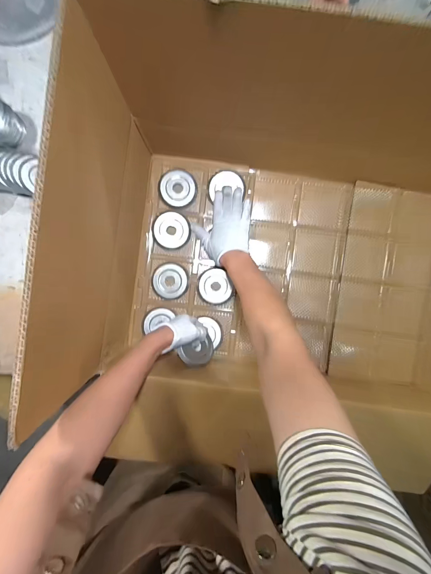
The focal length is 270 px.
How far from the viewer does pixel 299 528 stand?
0.656ft

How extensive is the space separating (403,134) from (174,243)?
51.2 cm

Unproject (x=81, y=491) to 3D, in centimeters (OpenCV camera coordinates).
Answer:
(-14.4, 22.1, 29.5)

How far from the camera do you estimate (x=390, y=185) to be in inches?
22.07

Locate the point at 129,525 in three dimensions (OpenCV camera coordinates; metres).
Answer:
(-0.087, 0.242, 0.277)

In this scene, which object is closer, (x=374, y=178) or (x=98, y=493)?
(x=98, y=493)

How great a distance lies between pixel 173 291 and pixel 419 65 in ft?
2.141

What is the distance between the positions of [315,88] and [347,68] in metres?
0.075

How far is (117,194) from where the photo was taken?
1.493 feet

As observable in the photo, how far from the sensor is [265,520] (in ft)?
0.711

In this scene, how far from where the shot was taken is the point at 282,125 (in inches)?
28.80

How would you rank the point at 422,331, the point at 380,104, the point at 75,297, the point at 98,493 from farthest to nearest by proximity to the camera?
the point at 422,331 → the point at 380,104 → the point at 75,297 → the point at 98,493

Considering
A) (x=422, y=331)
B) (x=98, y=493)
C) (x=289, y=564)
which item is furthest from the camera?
(x=422, y=331)

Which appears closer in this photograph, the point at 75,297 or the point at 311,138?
the point at 75,297

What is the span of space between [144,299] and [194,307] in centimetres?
11.3

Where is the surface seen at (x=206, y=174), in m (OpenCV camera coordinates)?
(-0.020, -0.253, 0.617)

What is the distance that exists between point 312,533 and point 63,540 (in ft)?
0.704

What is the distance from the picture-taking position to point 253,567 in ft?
0.627

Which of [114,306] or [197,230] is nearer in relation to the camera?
[114,306]

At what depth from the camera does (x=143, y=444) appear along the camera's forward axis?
0.537 meters

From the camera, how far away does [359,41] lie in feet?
1.945

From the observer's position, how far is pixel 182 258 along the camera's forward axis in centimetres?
61.7

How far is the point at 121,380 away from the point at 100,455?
0.090 meters
